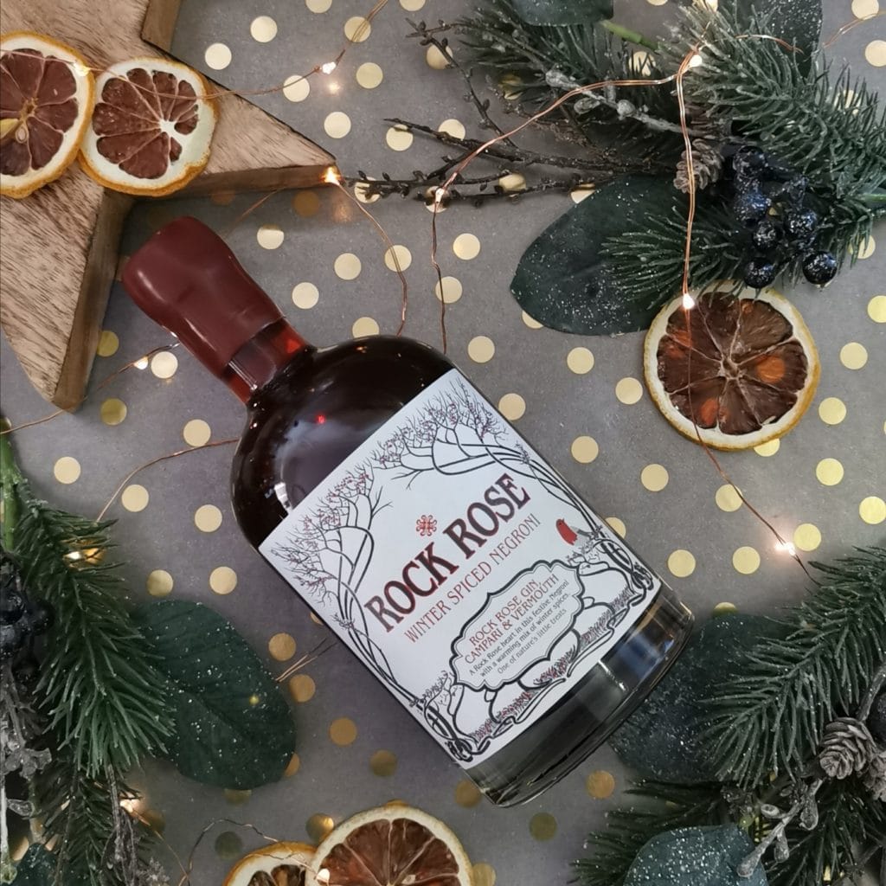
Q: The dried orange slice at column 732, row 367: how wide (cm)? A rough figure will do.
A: approx. 5 cm
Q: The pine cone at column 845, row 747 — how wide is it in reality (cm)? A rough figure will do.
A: approx. 2 cm
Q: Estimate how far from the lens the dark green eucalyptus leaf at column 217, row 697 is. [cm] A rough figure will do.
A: approx. 41 cm
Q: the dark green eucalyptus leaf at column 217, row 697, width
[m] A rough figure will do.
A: approx. 0.04 m
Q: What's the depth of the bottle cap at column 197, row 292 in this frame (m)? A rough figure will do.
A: approx. 0.35 m
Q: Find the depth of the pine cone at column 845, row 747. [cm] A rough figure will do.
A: approx. 38 cm
